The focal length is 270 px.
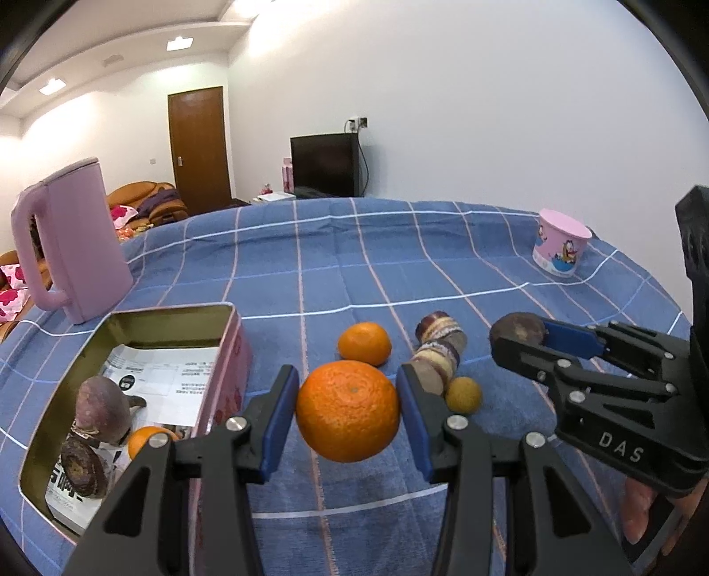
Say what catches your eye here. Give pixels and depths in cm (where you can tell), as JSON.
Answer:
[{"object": "pink cartoon cup", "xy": [561, 244], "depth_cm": 31.1}, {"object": "pink kettle", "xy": [75, 239]}, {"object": "dark purple fruit", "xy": [103, 408]}, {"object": "blue checked tablecloth", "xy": [355, 266], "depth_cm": 34.4}, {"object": "small yellow fruit", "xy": [463, 395], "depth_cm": 15.8}]

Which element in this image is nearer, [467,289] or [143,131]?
[467,289]

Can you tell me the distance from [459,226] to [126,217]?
340.6cm

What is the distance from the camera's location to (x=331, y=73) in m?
1.429

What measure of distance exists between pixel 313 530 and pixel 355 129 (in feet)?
6.095

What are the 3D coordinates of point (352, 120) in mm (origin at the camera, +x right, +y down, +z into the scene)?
(38, -1187, 1474)

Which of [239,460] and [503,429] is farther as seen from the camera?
[503,429]

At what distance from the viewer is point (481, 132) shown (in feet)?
3.000

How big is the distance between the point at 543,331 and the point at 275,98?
2.967 m

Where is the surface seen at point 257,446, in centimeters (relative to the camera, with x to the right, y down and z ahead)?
(-2.6, 4.2, 6.8)

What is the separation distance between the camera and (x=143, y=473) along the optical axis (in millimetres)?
49

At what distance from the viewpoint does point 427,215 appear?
39.2cm

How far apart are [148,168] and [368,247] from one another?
421.9 centimetres

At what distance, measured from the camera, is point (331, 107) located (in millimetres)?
1591

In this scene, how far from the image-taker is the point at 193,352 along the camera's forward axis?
21.2 centimetres

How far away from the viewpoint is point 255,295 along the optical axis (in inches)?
11.45

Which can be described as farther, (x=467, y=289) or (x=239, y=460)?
(x=467, y=289)

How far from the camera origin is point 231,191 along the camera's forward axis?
3925mm
